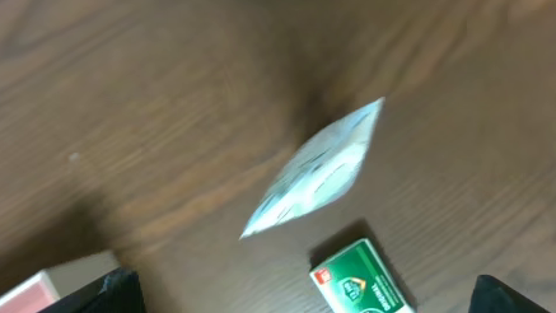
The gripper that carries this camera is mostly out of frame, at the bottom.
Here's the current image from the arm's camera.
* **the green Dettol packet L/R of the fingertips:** right
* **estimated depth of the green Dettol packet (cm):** 33.5
